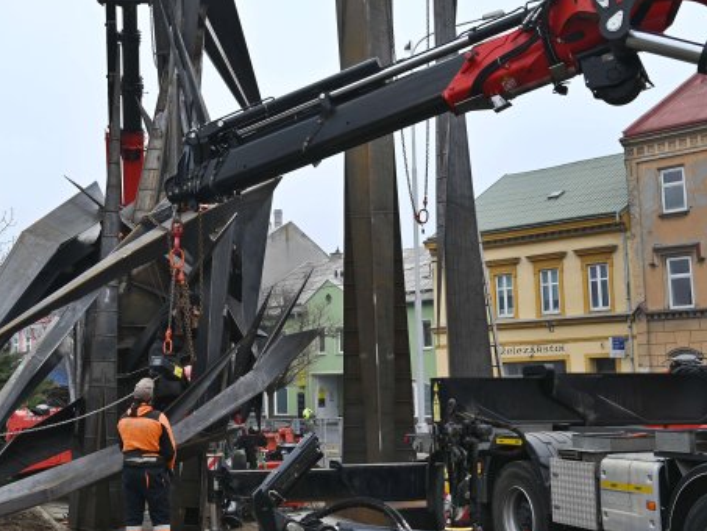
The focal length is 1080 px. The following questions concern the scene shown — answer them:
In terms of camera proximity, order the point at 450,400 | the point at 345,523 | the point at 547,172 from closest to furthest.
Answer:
1. the point at 345,523
2. the point at 450,400
3. the point at 547,172

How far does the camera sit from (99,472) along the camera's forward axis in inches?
404

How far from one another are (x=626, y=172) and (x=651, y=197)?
85.6 inches

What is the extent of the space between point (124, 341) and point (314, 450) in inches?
216

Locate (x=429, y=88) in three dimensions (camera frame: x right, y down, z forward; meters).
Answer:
(0.62, -1.45, 8.93)

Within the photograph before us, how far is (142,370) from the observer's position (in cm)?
1288

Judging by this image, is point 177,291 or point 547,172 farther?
point 547,172

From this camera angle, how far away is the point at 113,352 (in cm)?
1236

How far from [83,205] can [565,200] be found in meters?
32.9

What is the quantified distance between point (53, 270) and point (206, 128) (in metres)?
3.15

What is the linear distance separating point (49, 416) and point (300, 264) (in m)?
52.7

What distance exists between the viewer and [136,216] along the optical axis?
12813mm

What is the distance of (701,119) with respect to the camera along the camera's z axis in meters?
38.2

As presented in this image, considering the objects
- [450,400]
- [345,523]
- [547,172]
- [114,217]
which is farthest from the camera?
[547,172]

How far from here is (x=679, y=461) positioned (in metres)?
8.23

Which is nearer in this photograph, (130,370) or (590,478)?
(590,478)

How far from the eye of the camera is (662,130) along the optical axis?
39.5 meters

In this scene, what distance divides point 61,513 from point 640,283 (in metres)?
28.7

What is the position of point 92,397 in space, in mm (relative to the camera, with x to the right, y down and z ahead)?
(-2971, 1508, 12170)

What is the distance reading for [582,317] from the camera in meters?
41.4

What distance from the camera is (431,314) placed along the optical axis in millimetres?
50211

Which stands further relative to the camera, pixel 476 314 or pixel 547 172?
pixel 547 172

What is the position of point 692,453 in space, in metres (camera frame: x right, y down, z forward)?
(2.43, 1.35, 8.07)
